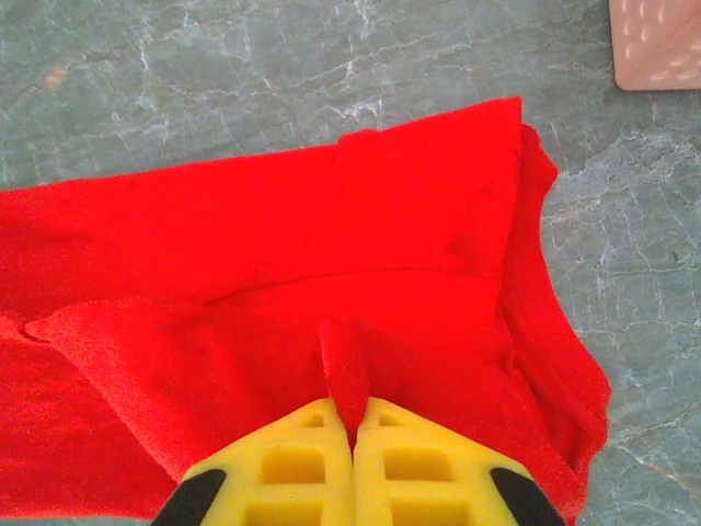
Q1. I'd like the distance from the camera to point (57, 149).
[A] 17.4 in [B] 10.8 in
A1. [B]

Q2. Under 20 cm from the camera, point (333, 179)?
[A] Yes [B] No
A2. [B]

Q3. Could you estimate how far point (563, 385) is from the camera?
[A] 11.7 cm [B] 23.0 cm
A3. [B]

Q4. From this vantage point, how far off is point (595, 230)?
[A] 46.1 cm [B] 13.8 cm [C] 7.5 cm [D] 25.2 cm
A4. [D]

